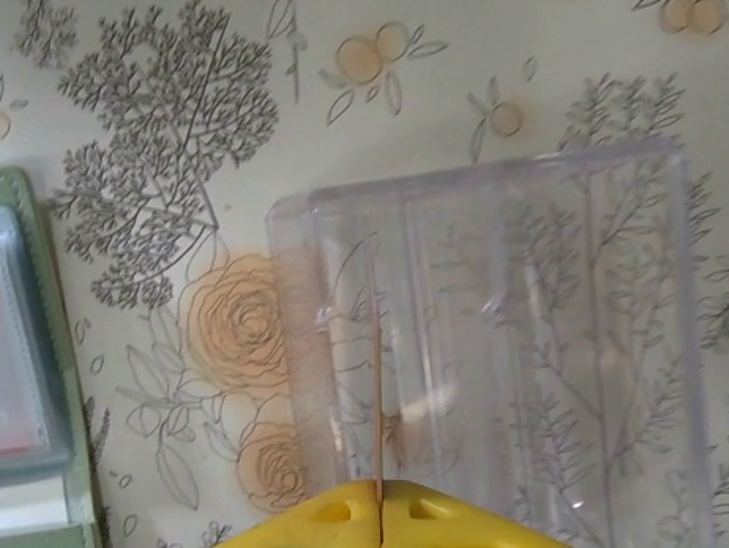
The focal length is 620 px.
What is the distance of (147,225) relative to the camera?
0.563ft

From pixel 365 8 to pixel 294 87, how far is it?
0.028m

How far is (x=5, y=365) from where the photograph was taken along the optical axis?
164 millimetres

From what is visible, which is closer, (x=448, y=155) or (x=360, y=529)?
(x=360, y=529)

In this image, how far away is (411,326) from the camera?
167 mm

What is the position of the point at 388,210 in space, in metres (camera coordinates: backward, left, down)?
(-0.167, -0.007, -0.017)

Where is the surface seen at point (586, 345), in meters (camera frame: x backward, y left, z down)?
(-0.167, -0.061, 0.019)

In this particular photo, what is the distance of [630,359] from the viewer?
0.549 ft

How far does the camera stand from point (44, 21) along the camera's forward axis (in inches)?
6.65

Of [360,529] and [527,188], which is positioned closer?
[360,529]

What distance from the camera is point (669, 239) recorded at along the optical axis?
0.540ft

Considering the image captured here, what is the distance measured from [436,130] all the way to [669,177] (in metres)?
0.064

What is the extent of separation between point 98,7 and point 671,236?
167 mm

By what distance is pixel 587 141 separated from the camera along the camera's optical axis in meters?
0.164

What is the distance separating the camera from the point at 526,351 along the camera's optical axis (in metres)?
0.167

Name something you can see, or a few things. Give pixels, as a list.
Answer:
- clear box (542, 354)

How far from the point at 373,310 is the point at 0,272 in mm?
98
